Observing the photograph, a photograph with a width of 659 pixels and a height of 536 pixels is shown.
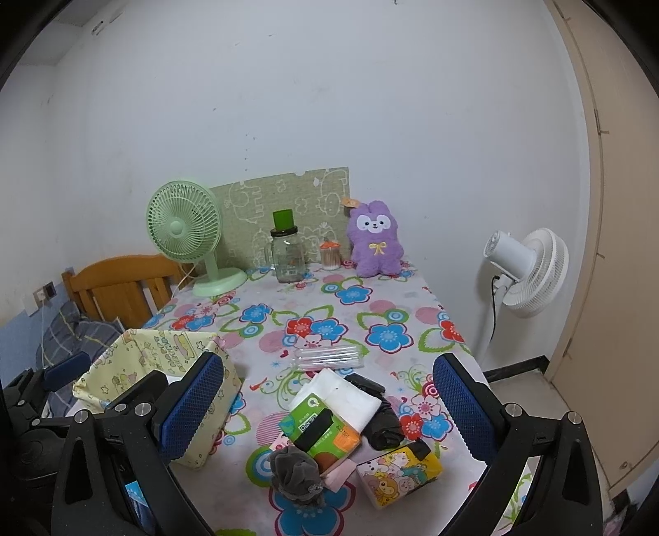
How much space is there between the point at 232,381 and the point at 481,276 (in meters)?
0.856

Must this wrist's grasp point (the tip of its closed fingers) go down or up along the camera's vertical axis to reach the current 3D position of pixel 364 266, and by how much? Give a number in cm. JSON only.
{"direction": "up", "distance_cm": 7.6}

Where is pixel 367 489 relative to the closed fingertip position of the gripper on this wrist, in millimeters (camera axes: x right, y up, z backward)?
(36, -155, -46)

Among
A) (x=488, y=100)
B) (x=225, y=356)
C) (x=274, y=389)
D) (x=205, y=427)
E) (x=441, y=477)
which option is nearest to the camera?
(x=441, y=477)

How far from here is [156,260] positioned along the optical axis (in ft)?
2.521

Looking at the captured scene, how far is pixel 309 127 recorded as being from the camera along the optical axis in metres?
0.633

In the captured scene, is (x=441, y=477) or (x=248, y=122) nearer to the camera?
(x=441, y=477)

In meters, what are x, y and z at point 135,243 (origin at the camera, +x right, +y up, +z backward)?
(-0.751, 0.151, -0.779)

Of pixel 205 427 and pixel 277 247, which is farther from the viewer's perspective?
pixel 277 247

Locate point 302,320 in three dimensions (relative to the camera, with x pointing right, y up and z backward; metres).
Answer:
(-0.048, -0.075, -0.495)

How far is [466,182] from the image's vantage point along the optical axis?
2.210 ft

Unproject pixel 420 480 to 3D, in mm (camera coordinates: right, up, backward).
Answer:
(86, -182, -170)

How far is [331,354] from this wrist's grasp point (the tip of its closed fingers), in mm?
241

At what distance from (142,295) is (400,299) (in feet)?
3.235

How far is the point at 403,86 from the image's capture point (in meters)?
0.563

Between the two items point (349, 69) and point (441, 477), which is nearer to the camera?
point (441, 477)

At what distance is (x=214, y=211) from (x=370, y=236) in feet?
1.286

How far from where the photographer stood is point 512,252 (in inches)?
22.66

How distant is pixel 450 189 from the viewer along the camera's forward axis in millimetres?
688

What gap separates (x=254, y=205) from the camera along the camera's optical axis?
73.3cm

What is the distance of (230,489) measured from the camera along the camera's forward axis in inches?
7.45

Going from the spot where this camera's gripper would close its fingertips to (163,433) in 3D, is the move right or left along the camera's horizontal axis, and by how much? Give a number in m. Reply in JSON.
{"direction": "left", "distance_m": 0.052}

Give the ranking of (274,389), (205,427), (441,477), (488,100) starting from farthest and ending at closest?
1. (488,100)
2. (274,389)
3. (205,427)
4. (441,477)

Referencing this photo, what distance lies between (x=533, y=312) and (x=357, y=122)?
2.439ft

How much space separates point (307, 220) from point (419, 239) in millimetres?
353

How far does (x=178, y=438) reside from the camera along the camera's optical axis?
0.206ft

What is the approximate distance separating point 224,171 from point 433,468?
0.839 metres
